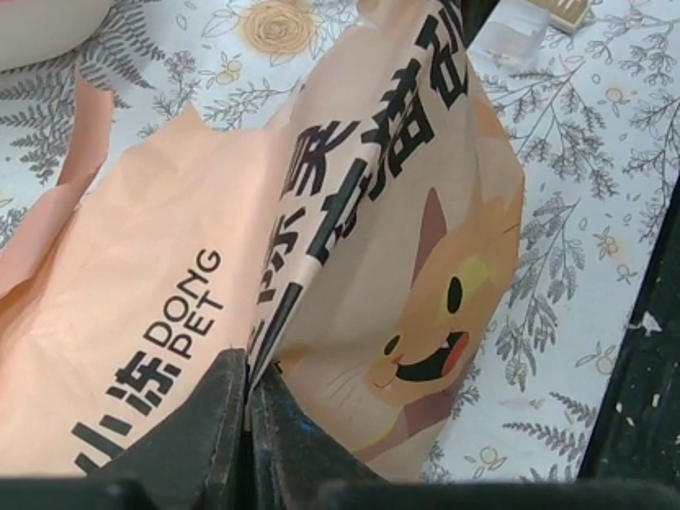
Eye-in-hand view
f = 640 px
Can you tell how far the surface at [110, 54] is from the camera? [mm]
365 mm from the camera.
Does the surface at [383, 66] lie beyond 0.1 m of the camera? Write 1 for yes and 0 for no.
1
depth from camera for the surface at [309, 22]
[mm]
About 389 mm from the camera.
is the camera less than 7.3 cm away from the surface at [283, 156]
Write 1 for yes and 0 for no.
0
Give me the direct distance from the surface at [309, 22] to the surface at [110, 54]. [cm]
About 11.9 cm, straight-line.
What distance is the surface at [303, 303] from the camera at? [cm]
Close to 13.7 cm.
